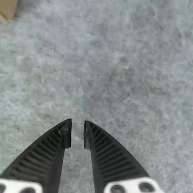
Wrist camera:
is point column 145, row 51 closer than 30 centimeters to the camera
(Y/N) Y
